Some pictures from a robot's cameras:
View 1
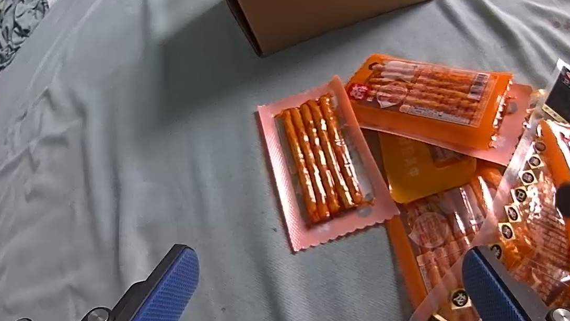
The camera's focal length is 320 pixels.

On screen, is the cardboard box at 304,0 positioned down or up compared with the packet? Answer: up
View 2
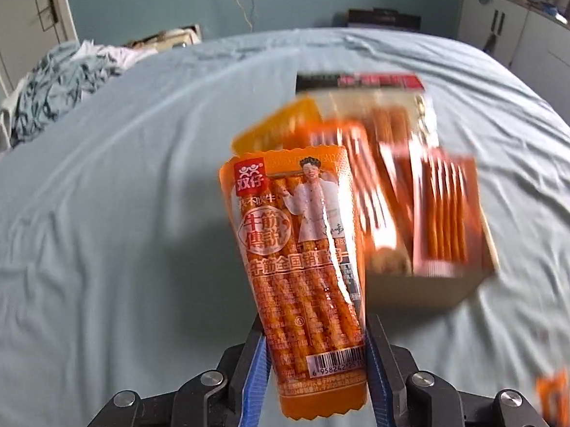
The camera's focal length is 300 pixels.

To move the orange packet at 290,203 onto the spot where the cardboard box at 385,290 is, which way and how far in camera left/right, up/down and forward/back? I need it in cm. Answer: right by 6.3 centimetres, down by 5.1 centimetres, forward by 12.7 centimetres
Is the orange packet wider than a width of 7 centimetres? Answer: no
